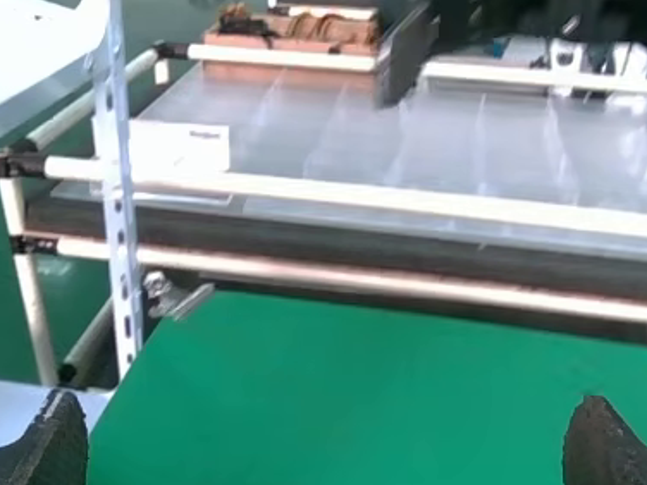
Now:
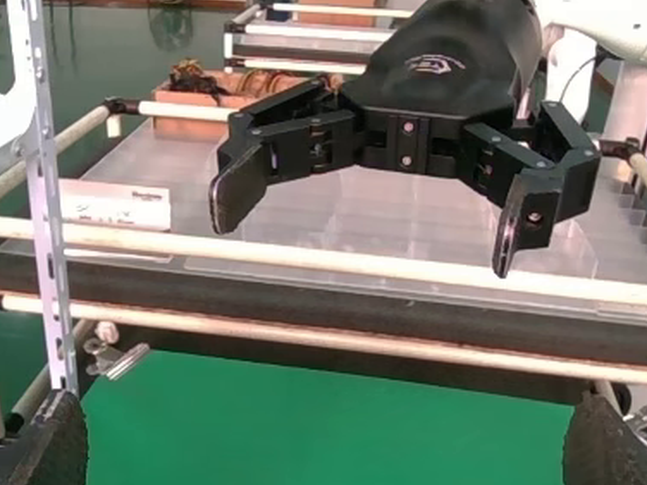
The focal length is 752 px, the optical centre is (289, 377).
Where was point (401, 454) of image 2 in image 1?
[484, 396]
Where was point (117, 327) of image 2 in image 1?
[169, 276]
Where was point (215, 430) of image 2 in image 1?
[288, 370]
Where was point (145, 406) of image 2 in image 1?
[213, 345]
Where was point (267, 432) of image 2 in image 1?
[342, 372]
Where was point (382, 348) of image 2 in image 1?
[451, 292]
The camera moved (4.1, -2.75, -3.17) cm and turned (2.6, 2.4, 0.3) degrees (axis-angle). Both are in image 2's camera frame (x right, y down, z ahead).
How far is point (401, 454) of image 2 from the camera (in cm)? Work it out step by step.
In image 1: (484, 396)
Lens distortion: small
With the camera's turn undone = (484, 396) rotated by (-2.6, -2.4, -0.3) degrees = (451, 429)
Disparity in x = 451 - 401 = 50 px
Pixels from centre = 451 - 289 = 162 px
Depth = (focal length × move right - pixels from centre × move ahead) / disparity = (752 × 4.1 - 162 × (-3.17)) / 50 = (3083.2 - (-513.54)) / 50 = 3596.74 / 50 = 71.9 cm
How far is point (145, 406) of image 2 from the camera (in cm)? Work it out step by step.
In image 1: (213, 345)
Lens distortion: small
With the camera's turn undone = (213, 345) rotated by (-2.6, -2.4, -0.3) degrees = (181, 380)
Disparity in x = 181 - 145 = 36 px
Pixels from centre = 181 - 289 = -108 px
Depth = (focal length × move right - pixels from centre × move ahead) / disparity = (752 × 4.1 - (-108) × (-3.17)) / 36 = (3083.2 - 342.36) / 36 = 2740.84 / 36 = 76.1 cm
